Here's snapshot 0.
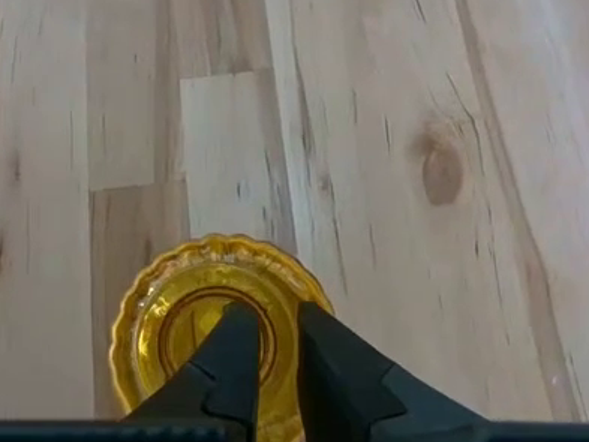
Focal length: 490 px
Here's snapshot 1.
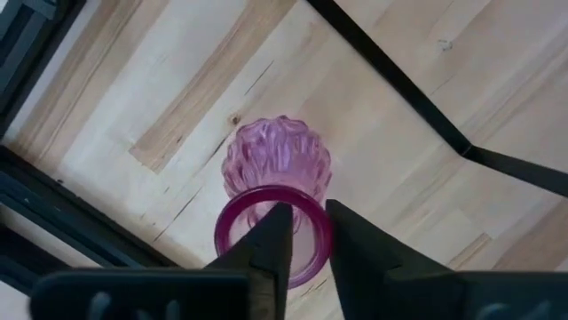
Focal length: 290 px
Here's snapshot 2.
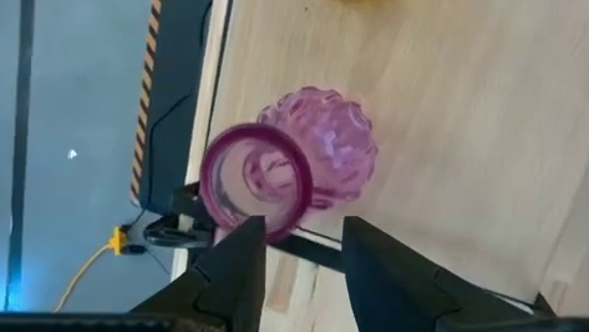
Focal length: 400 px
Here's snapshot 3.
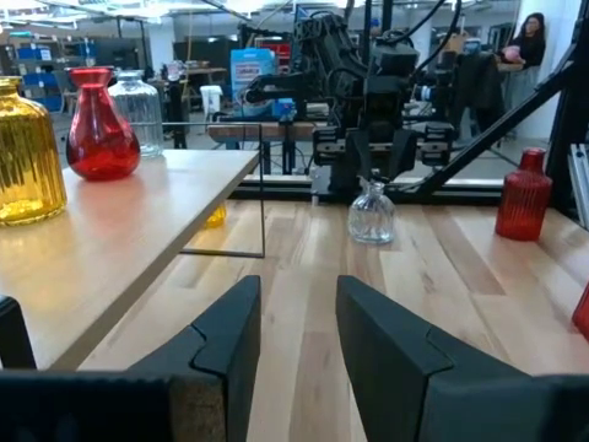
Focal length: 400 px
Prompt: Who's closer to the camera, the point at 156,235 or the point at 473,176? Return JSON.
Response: {"answer": "point at 156,235"}

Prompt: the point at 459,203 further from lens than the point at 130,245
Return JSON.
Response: {"answer": true}

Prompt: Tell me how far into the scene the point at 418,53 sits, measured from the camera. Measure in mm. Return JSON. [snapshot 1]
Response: {"answer_mm": 180}

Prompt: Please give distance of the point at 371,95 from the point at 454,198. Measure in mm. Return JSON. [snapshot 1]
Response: {"answer_mm": 99}

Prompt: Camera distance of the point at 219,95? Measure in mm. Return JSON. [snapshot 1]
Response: {"answer_mm": 185}

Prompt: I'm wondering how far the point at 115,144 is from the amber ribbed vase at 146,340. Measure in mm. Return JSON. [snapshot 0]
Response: {"answer_mm": 123}

